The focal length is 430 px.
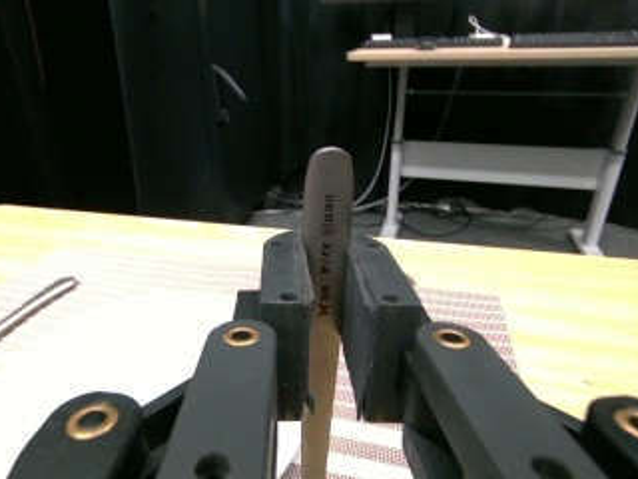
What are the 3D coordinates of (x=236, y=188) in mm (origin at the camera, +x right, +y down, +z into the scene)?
(-334, -204, 1721)

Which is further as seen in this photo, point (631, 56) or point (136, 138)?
point (136, 138)

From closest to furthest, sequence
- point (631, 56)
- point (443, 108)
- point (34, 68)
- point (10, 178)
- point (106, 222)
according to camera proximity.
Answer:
point (106, 222)
point (631, 56)
point (34, 68)
point (10, 178)
point (443, 108)

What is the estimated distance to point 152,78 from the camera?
4.381 ft

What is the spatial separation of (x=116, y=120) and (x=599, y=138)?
1.680 meters

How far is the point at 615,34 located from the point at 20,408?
1590 millimetres

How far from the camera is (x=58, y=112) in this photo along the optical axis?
1296mm

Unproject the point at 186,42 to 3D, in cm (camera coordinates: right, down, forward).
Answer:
(-41.9, -62.0, 133.3)

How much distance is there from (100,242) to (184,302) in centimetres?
19.1

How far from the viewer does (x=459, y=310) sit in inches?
13.71

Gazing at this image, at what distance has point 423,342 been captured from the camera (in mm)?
72

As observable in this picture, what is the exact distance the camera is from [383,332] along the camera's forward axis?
0.255 feet

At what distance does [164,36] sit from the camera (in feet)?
4.359

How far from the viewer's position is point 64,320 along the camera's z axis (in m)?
0.340

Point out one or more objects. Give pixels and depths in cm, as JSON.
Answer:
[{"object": "spoon handle", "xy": [327, 210], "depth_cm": 10.0}]

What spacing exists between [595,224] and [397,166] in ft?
2.361

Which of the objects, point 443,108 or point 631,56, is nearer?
point 631,56

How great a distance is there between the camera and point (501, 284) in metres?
0.384
